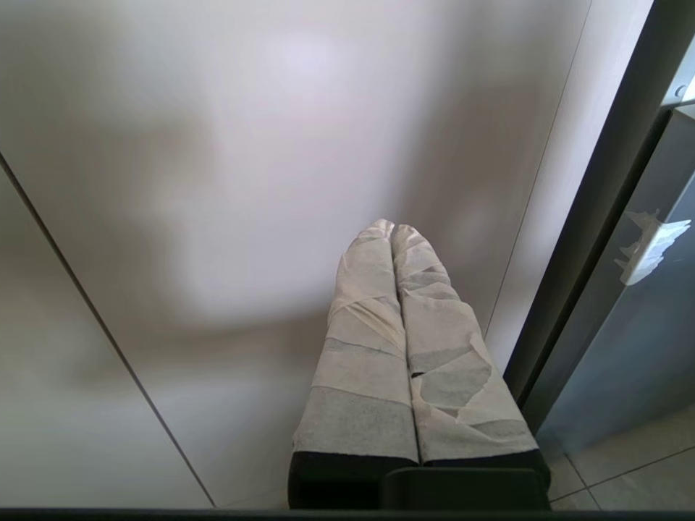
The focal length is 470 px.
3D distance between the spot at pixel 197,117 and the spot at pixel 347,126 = 11.6 centimetres
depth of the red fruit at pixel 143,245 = Not in view
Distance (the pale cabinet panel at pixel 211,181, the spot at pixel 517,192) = 32.2 centimetres
